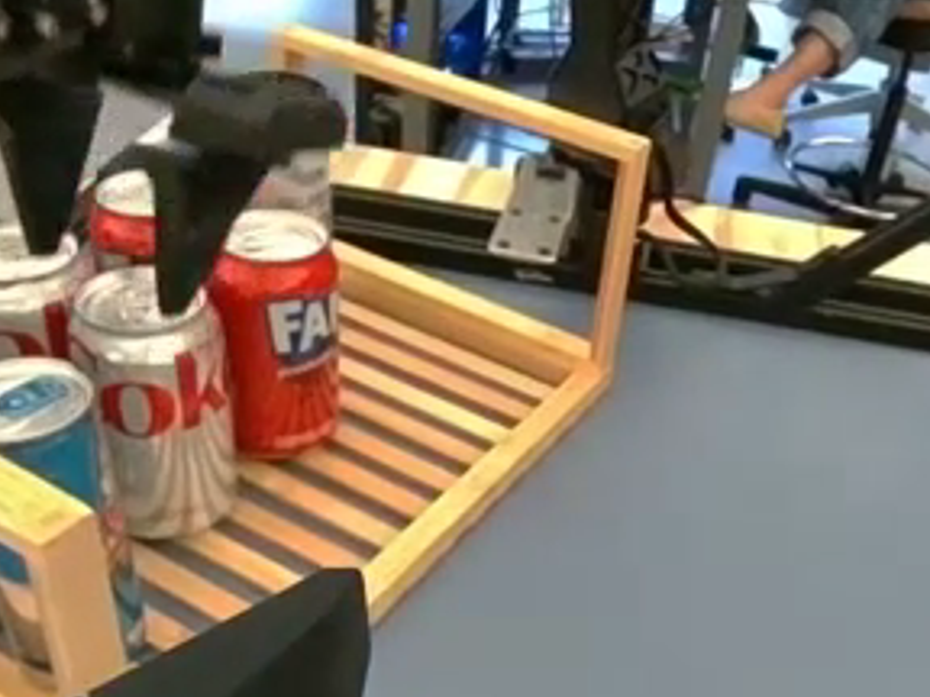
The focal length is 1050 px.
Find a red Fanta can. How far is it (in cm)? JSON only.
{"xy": [276, 275], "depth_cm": 50.1}
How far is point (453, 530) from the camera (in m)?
0.53
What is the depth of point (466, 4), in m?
2.31
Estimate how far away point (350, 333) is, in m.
0.69
